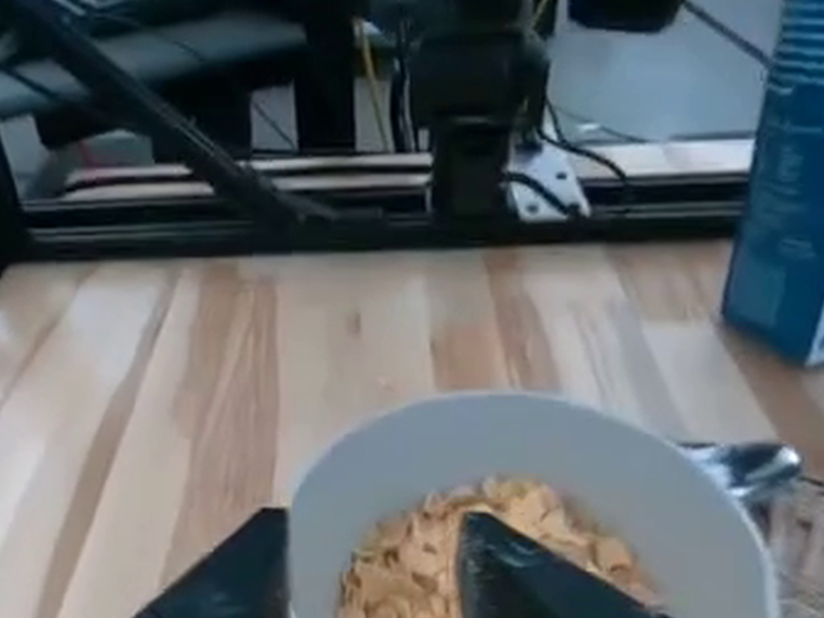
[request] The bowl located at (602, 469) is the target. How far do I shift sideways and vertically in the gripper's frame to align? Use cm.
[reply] right 11.8, then down 8.8
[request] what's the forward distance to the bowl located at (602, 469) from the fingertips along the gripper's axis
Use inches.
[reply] 8.5
